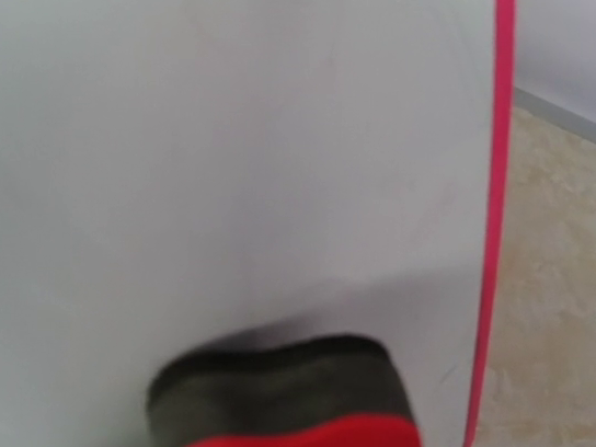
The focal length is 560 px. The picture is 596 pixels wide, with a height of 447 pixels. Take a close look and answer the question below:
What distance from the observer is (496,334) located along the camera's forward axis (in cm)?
29.5

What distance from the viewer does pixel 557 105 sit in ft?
1.303

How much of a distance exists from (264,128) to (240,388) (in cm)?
3.4

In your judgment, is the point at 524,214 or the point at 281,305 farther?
the point at 524,214

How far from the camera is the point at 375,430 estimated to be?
0.069 m

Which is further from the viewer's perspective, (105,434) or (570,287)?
(570,287)

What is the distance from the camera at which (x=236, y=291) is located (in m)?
0.081

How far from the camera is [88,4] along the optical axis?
0.052 m

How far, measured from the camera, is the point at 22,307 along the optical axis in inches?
2.52

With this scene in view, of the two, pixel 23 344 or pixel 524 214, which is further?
pixel 524 214

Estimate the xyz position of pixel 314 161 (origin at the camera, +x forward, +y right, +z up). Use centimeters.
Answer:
(7.9, 0.2, 0.9)

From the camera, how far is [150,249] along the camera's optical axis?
70mm

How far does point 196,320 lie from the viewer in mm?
79

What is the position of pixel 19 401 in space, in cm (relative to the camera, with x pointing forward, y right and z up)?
(7.0, -3.8, -2.5)

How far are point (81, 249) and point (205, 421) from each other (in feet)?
0.087

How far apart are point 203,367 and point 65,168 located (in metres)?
0.034

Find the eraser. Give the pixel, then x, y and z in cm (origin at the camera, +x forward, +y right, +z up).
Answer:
[288, 420], at (6.8, -0.1, -2.5)
